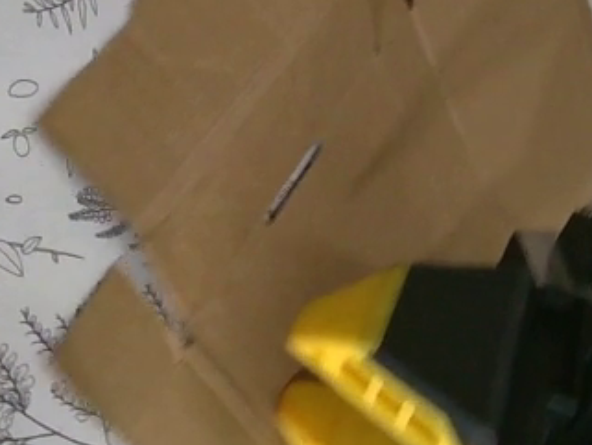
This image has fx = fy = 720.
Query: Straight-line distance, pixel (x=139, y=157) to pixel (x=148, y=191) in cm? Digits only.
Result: 1.0
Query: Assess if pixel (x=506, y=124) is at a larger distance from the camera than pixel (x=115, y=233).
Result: yep
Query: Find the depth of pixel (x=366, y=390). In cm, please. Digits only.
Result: 20.5
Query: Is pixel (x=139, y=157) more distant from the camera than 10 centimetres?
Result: yep
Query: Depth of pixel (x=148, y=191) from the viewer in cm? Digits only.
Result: 20.5
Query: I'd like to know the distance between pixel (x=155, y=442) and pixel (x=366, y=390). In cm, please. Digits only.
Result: 6.4
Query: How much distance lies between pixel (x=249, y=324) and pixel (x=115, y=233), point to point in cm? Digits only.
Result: 6.5
